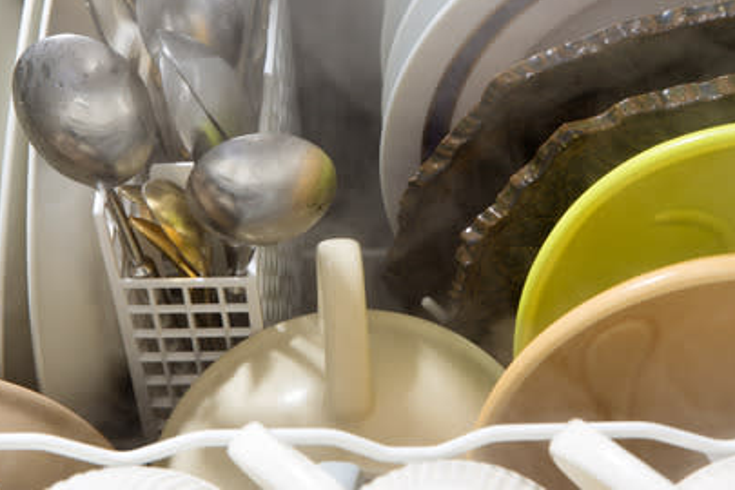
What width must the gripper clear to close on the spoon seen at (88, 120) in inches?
1.5 inches

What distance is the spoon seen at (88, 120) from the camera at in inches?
17.2 inches

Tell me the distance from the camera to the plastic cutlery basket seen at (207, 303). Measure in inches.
18.1 inches

